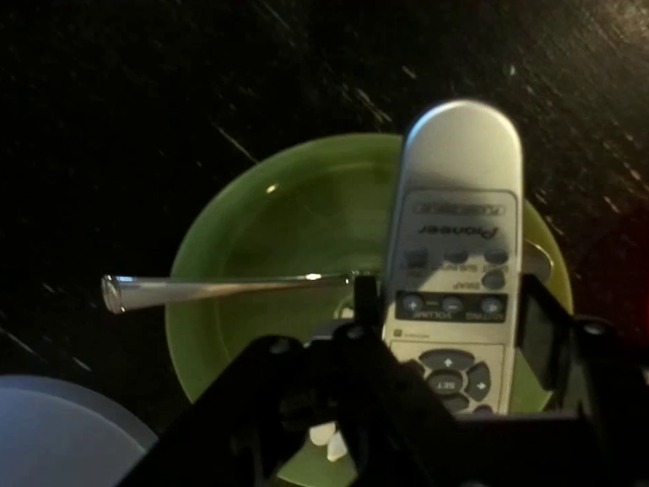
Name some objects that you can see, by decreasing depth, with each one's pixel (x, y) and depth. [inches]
1. green bowl: [321, 205], 9.0 in
2. metal spoon: [120, 294], 8.8 in

